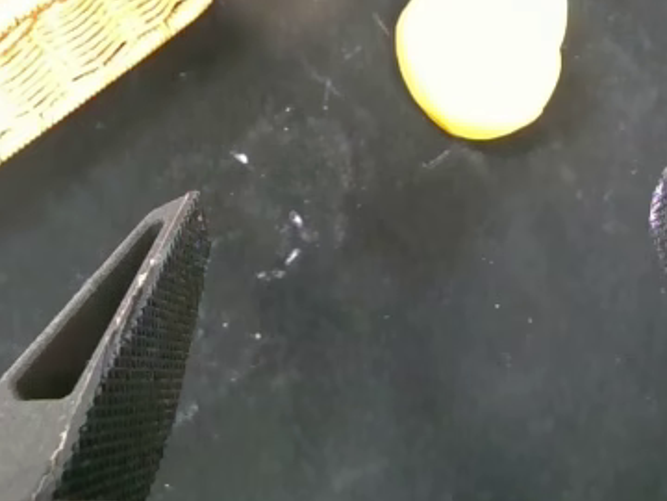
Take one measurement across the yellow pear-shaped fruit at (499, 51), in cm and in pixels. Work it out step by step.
True size: about 6.7 cm
Edge pixels: (397, 51), (558, 51)
Apparent size = 558 - 397 = 161 px
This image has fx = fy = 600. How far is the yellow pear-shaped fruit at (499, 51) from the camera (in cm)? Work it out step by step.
Distance = focal length * true size / apparent size = 600 * 6.7 / 161 = 25.0 cm
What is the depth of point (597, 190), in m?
0.28
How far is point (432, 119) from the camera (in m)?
0.28
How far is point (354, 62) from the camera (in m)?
0.28
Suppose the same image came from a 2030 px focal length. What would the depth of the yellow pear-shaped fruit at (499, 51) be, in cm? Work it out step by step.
Distance = focal length * true size / apparent size = 2030 * 6.7 / 161 = 84.5 cm
